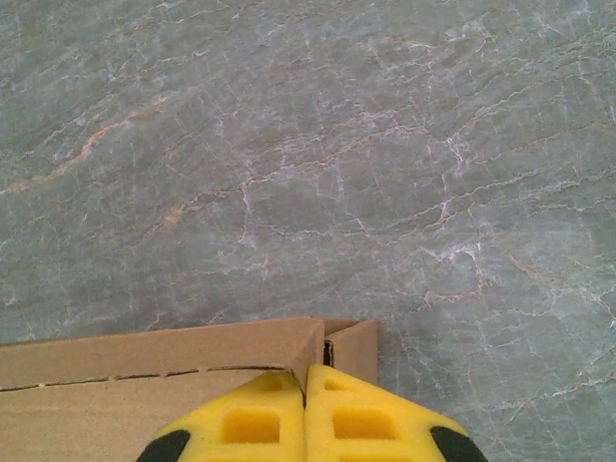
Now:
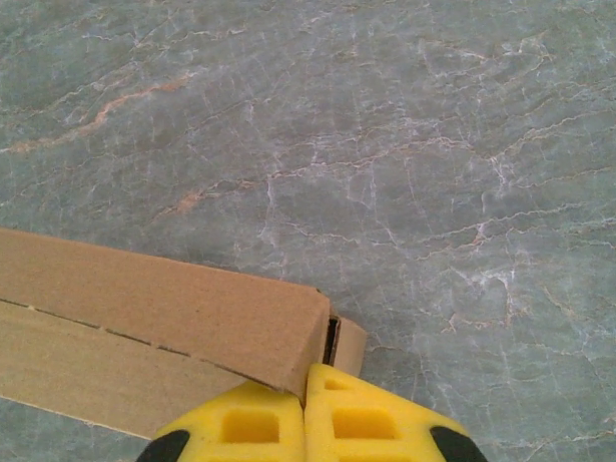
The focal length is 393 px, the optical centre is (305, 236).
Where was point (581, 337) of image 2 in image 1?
[549, 297]
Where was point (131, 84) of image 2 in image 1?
[110, 116]
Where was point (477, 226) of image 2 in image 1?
[440, 206]
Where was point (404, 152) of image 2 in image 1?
[365, 145]
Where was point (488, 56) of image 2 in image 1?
[434, 44]
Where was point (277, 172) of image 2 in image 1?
[251, 179]
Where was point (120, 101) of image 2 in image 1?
[102, 133]
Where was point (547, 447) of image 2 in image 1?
[528, 406]
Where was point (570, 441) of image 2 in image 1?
[549, 397]
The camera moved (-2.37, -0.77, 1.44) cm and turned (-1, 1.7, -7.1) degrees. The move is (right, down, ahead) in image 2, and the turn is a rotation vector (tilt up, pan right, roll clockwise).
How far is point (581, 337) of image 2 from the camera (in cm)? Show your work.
Same point in image 1: (549, 297)
Lens distortion: small
With the camera's turn undone = (549, 297) rotated by (1, -1.7, 7.1) degrees = (524, 317)
Parallax in x = 524 - 581 = -57 px
Pixels from centre = 524 - 305 = 219 px
Depth = (focal length × move right - pixels from centre × move ahead) / parallax = (393 × (-2.37) - 219 × 1.44) / (-57) = (-931.41 - 315.36) / (-57) = -1246.77 / (-57) = 21.9 cm
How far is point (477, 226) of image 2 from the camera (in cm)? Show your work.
Same point in image 1: (440, 206)
Lens distortion: small
With the camera's turn undone = (440, 206) rotated by (1, -1.7, 7.1) degrees = (430, 216)
Parallax in x = 430 - 477 = -47 px
Pixels from centre = 430 - 305 = 125 px
Depth = (focal length × move right - pixels from centre × move ahead) / parallax = (393 × (-2.37) - 125 × 1.44) / (-47) = (-931.41 - 180) / (-47) = -1111.41 / (-47) = 23.6 cm
